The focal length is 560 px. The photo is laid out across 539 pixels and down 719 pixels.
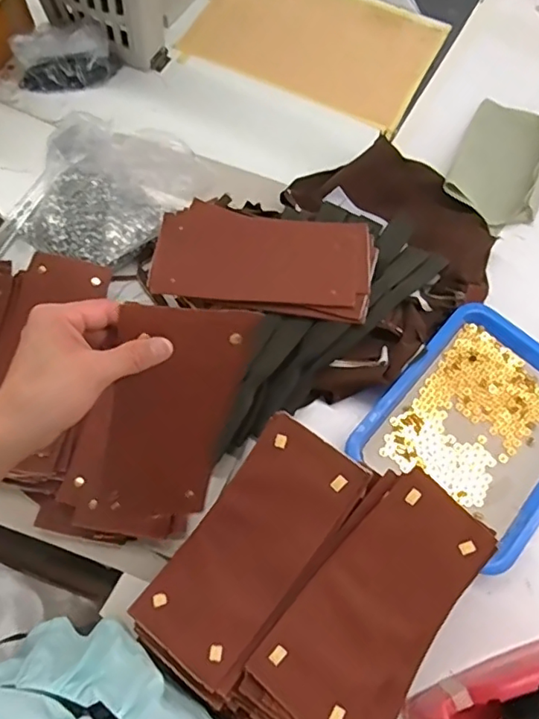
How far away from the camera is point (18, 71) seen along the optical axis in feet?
2.913

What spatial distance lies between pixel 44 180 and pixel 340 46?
552mm

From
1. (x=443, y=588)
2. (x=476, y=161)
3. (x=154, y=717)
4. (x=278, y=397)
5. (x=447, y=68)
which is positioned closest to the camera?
(x=154, y=717)

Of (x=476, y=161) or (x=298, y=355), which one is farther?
(x=476, y=161)

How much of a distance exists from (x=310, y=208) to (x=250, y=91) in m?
0.231

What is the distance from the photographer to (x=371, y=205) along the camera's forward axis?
2.549 ft

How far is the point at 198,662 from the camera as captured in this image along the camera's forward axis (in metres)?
0.521

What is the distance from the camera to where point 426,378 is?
2.332 ft

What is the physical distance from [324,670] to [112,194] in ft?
2.049

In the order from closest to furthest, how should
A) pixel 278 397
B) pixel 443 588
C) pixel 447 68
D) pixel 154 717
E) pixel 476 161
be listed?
1. pixel 154 717
2. pixel 443 588
3. pixel 278 397
4. pixel 476 161
5. pixel 447 68

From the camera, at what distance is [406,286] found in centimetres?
72.8

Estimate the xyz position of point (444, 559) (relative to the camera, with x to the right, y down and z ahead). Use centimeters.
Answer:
(17.1, 19.6, 55.3)

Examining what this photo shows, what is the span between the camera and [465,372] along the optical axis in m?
0.714

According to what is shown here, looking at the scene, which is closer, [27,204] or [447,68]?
[27,204]

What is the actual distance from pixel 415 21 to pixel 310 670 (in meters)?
0.967

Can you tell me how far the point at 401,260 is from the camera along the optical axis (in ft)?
2.449

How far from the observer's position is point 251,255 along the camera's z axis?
0.708m

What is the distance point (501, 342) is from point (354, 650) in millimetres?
417

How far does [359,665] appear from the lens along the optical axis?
1.735 ft

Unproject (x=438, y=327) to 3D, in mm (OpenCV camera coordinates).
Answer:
(214, -40, 714)

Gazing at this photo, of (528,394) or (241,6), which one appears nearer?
(528,394)

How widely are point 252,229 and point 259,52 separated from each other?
17.35 inches

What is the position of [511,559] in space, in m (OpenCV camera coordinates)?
(0.264, 0.217, 0.614)
